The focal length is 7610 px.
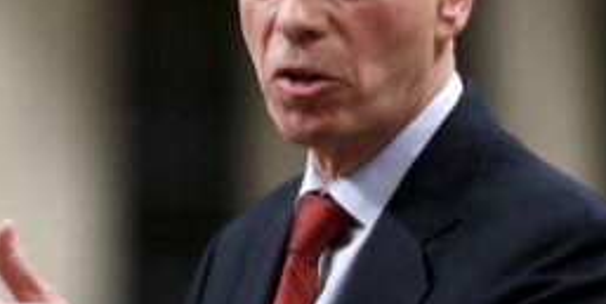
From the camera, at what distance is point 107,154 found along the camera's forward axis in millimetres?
25198

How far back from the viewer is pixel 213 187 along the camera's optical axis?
1003 inches

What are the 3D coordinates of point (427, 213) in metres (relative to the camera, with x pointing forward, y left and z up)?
(6.92, -0.11, -0.06)

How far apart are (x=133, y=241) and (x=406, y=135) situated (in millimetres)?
18329

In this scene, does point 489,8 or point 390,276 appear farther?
point 489,8

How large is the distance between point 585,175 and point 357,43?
18566mm

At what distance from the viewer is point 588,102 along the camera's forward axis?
25.6 meters

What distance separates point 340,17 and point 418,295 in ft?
0.84

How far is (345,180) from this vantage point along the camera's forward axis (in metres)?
7.05

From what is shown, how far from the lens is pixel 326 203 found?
7.07 meters

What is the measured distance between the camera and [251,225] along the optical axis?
7.53m

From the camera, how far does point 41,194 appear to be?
24946 millimetres

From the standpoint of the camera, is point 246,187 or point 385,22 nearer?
point 385,22

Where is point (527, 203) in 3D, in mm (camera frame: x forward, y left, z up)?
(6854, -202, -47)

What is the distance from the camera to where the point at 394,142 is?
700 centimetres

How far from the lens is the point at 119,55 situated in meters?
25.4

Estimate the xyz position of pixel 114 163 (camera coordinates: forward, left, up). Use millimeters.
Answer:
(25245, 626, -39)

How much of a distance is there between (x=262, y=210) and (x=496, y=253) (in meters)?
0.82

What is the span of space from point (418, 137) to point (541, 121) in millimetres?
18528

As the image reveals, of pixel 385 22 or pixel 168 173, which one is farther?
pixel 168 173

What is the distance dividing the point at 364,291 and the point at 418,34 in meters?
0.24
